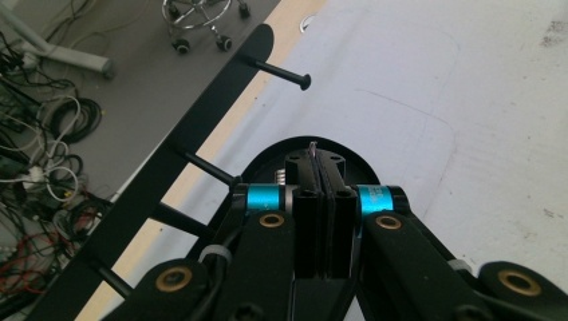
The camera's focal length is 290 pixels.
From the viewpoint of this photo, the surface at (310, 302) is 28.0cm away.
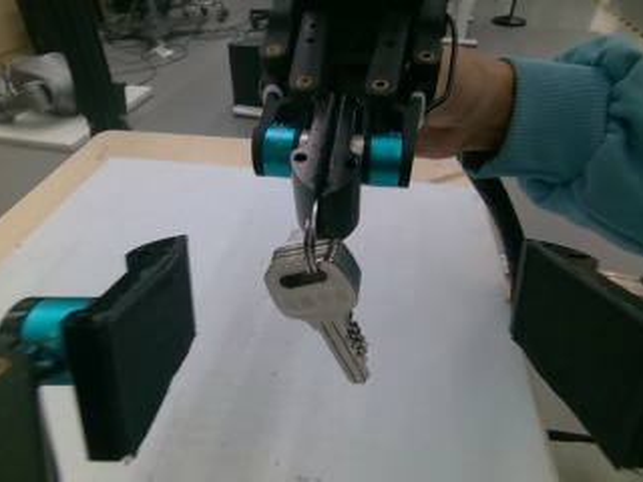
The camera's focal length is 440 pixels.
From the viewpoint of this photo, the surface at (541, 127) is 24.4cm away.
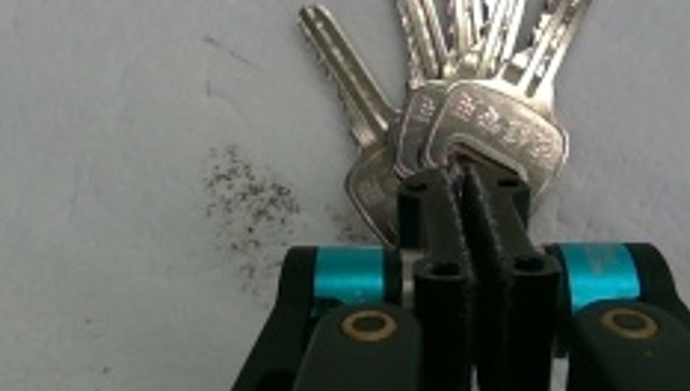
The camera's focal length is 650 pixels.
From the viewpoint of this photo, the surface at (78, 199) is 13.2cm away.
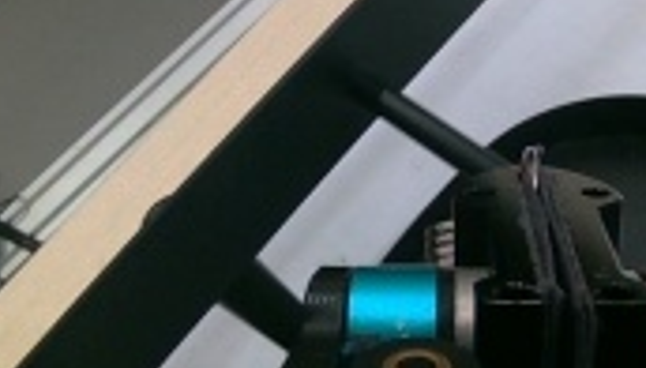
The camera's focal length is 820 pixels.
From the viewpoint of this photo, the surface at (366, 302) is 8.8cm away.
